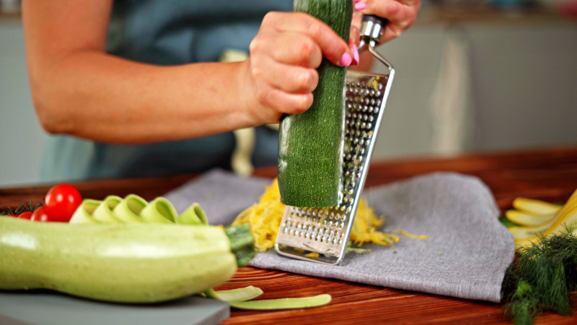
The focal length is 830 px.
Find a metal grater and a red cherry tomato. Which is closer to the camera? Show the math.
Metal grater: at (355, 165), depth: about 73.9 cm
Red cherry tomato: at (62, 202), depth: about 61.8 cm
Compare the depths: 61.8 < 73.9
Answer: red cherry tomato
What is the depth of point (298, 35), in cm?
63.5
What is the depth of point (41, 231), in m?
0.59
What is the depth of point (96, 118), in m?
0.84
